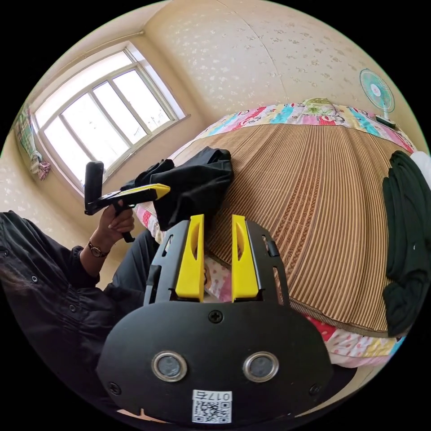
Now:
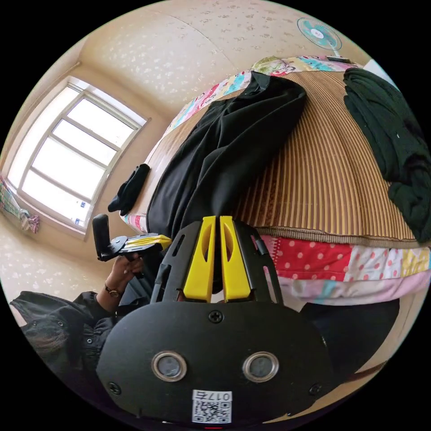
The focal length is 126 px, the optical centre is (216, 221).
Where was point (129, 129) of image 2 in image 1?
[165, 118]
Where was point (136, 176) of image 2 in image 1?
[159, 169]
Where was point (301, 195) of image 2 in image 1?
[315, 273]
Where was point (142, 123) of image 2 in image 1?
[181, 116]
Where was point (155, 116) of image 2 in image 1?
[194, 115]
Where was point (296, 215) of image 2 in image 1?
[304, 290]
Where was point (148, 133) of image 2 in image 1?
[183, 128]
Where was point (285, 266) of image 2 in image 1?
hidden
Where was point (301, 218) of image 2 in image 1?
[308, 294]
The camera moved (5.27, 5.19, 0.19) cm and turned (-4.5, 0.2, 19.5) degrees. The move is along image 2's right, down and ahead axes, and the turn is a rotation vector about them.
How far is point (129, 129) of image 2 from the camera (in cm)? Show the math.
Match in image 1: (165, 118)
Lens distortion: too large to triangulate
Estimated depth ≈ 140.3 cm
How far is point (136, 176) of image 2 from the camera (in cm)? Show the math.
Match in image 1: (159, 169)
Lens distortion: too large to triangulate
Estimated depth ≈ 73.0 cm
